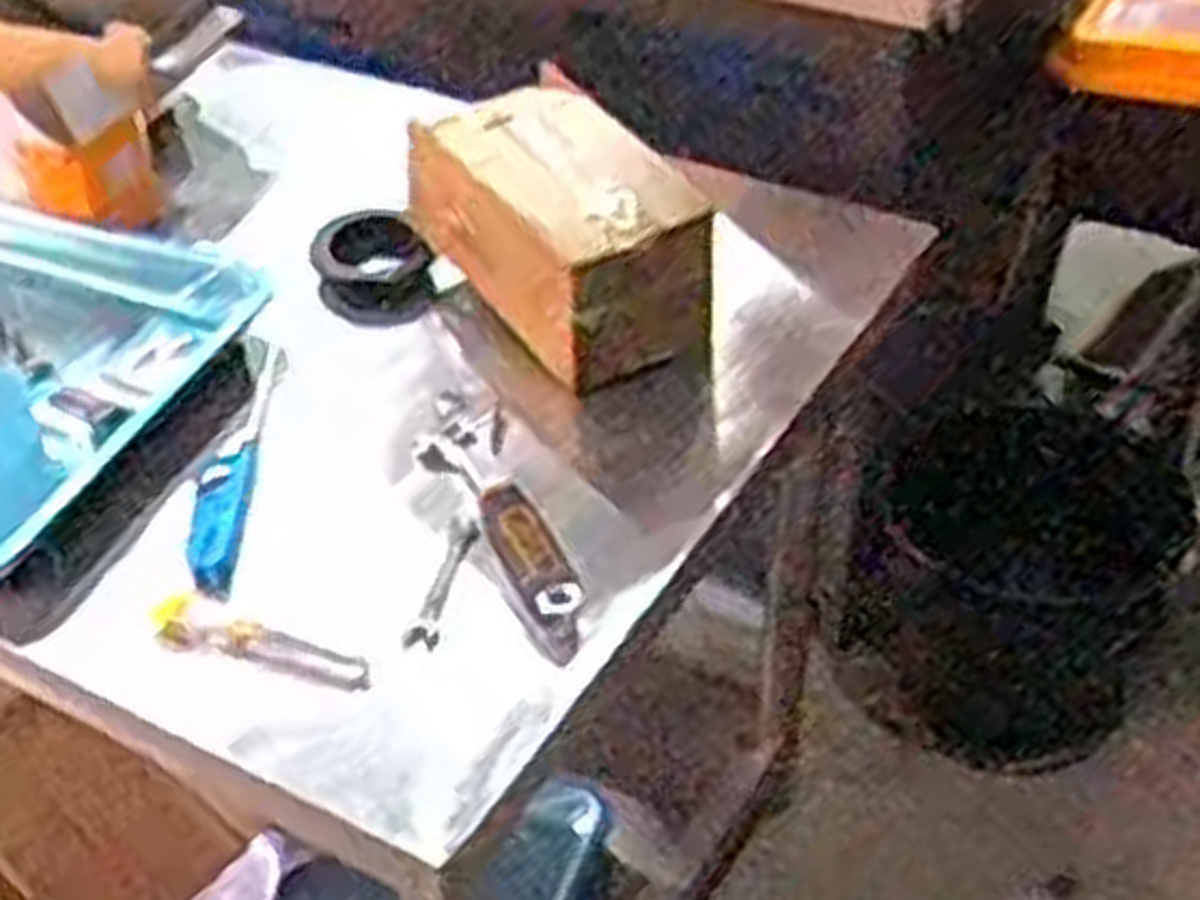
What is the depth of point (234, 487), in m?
1.218
